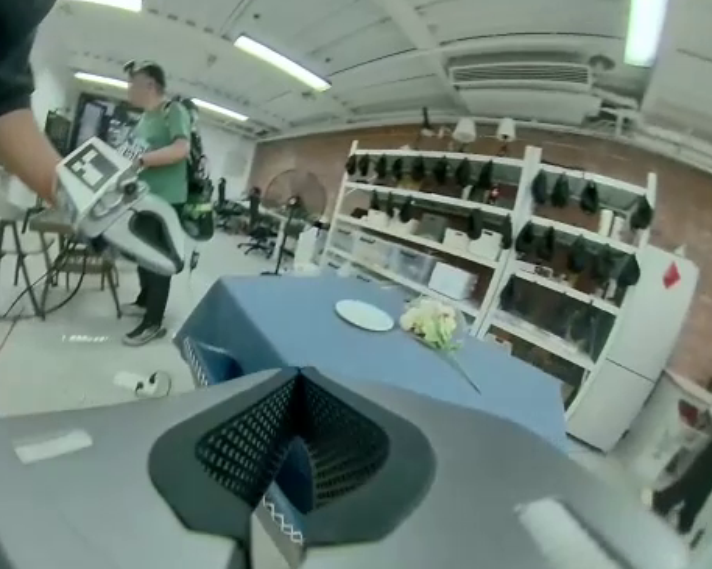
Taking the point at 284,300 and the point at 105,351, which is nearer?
the point at 284,300

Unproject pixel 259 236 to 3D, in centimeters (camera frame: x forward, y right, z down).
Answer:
(378.6, -167.1, -83.1)

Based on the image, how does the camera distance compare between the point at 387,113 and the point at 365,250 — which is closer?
the point at 365,250

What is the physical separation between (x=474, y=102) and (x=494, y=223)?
1349mm

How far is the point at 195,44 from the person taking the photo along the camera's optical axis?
1.66m

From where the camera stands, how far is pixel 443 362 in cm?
52.9

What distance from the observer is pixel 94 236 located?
0.16 m

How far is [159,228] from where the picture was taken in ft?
0.82

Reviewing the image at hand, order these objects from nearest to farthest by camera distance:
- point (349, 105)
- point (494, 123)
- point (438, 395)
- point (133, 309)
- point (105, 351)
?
1. point (438, 395)
2. point (105, 351)
3. point (133, 309)
4. point (494, 123)
5. point (349, 105)

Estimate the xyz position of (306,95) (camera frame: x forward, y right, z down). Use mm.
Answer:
(2536, -572, -2551)

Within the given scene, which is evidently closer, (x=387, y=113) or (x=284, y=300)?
(x=284, y=300)

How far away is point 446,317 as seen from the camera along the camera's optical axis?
2.030 feet

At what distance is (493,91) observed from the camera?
1.74 m

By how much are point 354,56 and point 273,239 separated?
325.4 cm

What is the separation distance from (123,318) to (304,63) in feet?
11.60

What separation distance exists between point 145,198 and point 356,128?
4147 millimetres

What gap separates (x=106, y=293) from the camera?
1284 millimetres

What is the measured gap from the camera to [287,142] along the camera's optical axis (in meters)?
4.67

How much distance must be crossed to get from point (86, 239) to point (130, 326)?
165.5cm

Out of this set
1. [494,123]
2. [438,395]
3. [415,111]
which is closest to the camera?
[438,395]

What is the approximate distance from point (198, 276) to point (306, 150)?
3431mm

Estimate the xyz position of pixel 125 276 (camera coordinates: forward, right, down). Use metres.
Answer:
(1.634, -2.239, -0.002)

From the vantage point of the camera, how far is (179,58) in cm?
192.3
